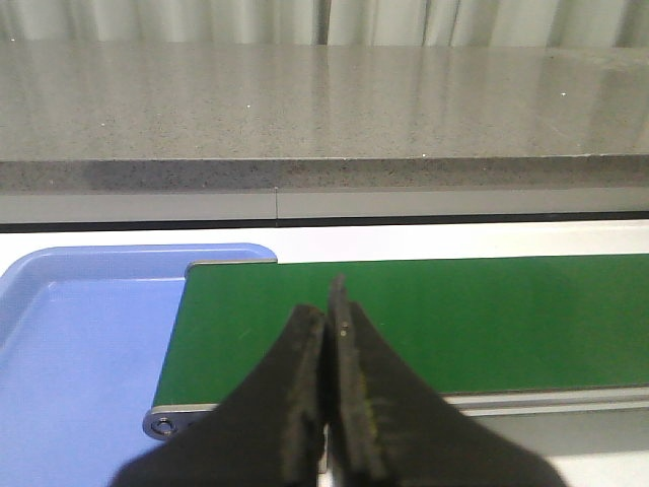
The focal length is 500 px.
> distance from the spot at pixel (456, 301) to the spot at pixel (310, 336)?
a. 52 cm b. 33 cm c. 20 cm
b
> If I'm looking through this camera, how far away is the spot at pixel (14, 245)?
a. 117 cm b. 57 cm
b
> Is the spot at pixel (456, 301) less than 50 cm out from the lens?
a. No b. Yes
b
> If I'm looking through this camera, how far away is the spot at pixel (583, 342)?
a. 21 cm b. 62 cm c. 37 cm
c
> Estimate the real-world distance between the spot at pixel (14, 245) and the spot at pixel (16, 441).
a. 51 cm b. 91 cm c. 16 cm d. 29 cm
d
